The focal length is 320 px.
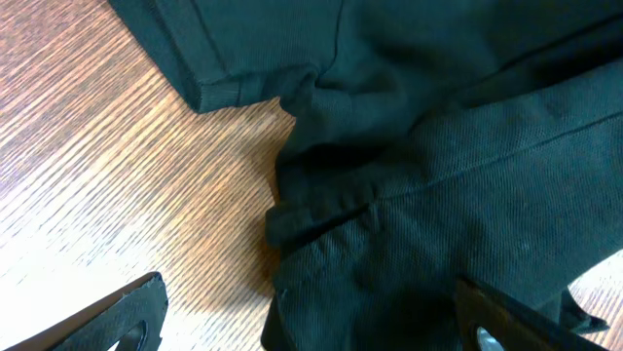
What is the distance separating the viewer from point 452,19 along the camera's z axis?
0.542ft

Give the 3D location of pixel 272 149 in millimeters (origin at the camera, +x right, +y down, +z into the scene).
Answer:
(-19, -13, 151)

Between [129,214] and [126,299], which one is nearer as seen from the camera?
[126,299]

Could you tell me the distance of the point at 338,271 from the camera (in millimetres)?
100

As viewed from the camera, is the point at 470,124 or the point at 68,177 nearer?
the point at 470,124

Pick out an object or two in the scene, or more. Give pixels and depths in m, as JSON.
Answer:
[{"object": "stitched hem", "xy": [234, 94], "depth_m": 0.139}]

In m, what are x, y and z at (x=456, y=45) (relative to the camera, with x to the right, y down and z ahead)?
(0.075, -0.068, 0.162)

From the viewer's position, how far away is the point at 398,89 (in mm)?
155

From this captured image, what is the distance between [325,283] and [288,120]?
3.22 inches

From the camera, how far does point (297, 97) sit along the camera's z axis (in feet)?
0.489

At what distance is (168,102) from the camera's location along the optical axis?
0.139m

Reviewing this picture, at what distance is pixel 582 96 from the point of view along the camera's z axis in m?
0.109

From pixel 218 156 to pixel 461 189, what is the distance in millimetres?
101

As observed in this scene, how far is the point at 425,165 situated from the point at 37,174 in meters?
0.148

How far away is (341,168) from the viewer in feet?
0.485

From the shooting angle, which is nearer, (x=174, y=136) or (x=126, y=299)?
(x=126, y=299)

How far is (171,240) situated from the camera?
0.451 feet

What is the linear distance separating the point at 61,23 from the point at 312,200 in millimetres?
126
